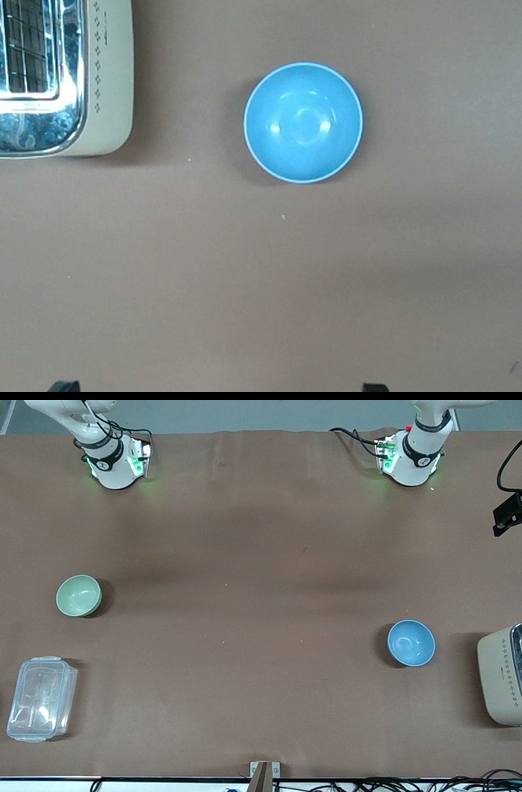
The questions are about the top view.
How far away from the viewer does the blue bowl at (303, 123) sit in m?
0.581 meters.
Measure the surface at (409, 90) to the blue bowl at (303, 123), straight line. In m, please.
0.139 meters.
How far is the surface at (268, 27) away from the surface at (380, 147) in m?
0.202 meters.
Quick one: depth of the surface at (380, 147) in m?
0.605 meters.
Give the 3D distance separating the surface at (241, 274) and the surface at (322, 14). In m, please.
0.338 meters.
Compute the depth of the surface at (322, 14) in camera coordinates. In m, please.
0.593 meters.
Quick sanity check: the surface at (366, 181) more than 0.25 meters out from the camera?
Yes.
